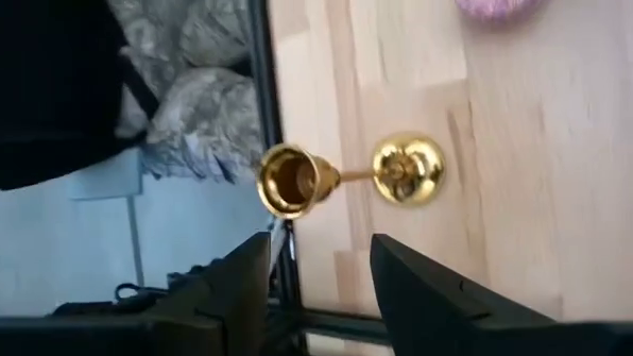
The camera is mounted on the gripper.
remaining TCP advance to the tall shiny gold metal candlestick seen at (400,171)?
200 millimetres.
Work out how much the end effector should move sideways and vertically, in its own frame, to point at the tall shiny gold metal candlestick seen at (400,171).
88 millimetres right; 37 millimetres down.
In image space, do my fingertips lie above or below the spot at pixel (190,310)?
Above.
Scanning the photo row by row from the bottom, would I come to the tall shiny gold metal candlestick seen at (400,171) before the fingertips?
No.
